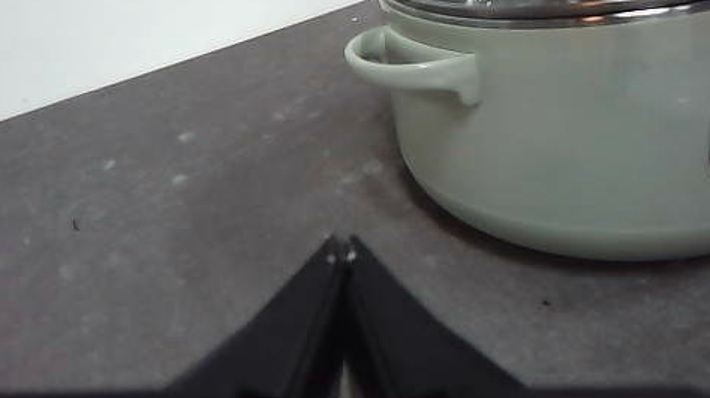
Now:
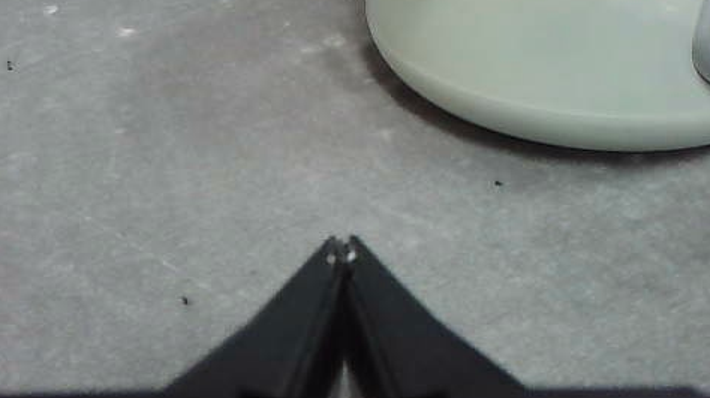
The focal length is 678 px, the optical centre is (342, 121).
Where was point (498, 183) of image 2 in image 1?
[545, 303]
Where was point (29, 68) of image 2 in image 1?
[93, 225]
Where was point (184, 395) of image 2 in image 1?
on the gripper
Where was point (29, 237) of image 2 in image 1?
out of view
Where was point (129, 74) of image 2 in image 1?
[185, 221]
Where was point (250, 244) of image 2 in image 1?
hidden
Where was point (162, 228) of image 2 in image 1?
hidden
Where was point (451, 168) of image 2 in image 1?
[498, 290]
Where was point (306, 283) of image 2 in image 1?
on the gripper
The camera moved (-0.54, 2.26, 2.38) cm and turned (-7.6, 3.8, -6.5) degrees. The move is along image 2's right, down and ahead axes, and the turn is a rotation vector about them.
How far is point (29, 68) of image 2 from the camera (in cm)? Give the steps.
Match in image 1: (93, 225)
Lens distortion: small
Corrected for the turn = (93, 225) rotated by (7.6, -3.8, 6.5) degrees = (38, 104)
Disparity in y = 104 − 68 = 36 px
Pixels from centre = 104 − 121 = -17 px
Depth = (focal length × move down − pixels from centre × move ahead) / disparity = (678 × 2.26 − (-17) × 2.38) / 36 = (1532.28 − (-40.46)) / 36 = 1572.74 / 36 = 43.7 cm
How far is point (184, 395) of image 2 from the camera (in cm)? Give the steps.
Match in image 1: it moves with the camera, so can't triangulate
Depth by eye ≈ 5.8 cm
